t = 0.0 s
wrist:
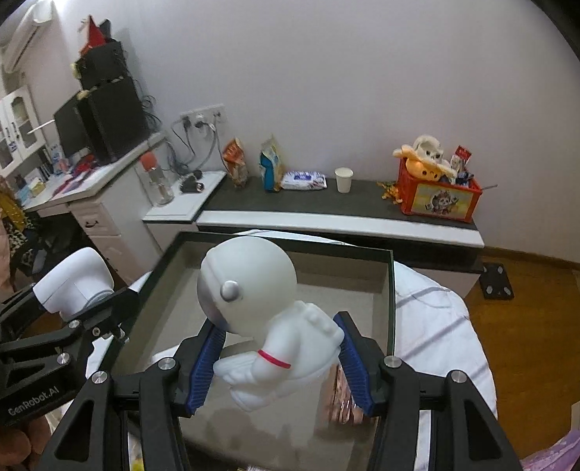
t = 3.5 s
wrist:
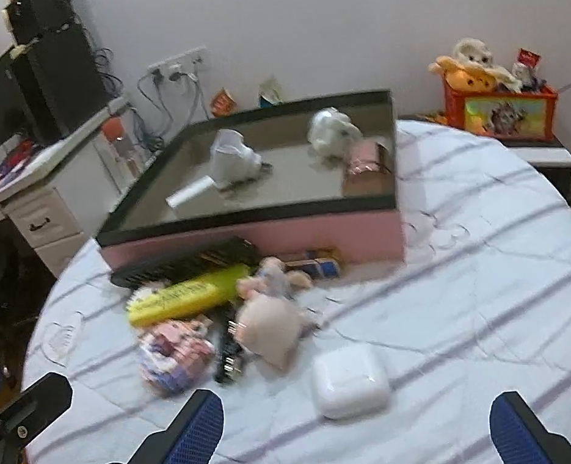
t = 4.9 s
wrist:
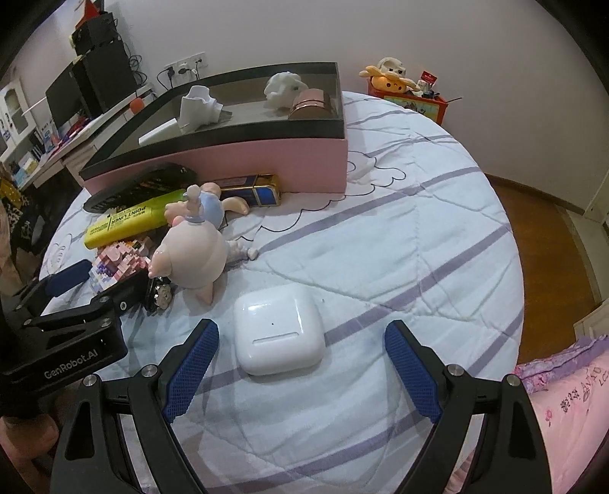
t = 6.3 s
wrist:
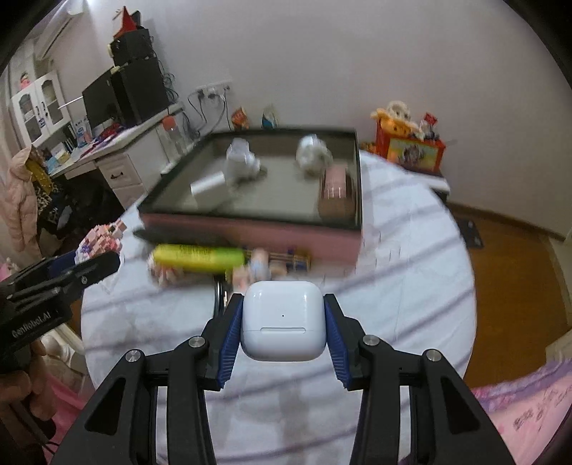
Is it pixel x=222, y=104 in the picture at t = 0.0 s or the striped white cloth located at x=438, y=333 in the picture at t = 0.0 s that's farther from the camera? pixel x=222, y=104 in the picture at t = 0.0 s
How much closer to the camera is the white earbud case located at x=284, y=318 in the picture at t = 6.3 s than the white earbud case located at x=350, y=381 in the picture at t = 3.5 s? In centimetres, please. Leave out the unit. 9
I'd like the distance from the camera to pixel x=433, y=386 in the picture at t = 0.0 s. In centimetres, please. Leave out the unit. 6
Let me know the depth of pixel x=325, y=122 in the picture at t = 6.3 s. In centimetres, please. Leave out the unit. 105
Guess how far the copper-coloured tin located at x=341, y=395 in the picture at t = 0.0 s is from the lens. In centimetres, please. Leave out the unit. 16
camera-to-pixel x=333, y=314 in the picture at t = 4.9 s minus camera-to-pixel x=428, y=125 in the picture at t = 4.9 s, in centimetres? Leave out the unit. -11
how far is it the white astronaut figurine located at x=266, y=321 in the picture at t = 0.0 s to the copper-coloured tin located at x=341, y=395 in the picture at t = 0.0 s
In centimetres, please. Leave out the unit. 14
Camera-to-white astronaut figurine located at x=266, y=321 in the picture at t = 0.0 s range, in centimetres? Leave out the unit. 8
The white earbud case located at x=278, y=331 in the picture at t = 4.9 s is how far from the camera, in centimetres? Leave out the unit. 10
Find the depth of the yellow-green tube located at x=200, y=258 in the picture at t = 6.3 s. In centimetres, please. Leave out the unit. 22
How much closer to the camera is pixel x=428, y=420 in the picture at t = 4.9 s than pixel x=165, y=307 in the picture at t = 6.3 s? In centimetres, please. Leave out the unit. 13
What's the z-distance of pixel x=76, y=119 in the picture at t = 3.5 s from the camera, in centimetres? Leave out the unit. 112
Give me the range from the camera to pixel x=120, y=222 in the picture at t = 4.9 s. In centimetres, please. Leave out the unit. 14
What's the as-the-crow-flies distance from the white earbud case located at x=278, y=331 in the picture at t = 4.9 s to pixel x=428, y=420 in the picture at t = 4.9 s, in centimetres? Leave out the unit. 9
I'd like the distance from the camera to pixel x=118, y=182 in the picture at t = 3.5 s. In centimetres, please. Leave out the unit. 127
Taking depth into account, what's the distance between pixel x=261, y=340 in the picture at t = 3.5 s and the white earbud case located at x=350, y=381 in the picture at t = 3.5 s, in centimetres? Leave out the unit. 6
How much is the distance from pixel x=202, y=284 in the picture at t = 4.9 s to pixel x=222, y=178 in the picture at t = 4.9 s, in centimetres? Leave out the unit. 9
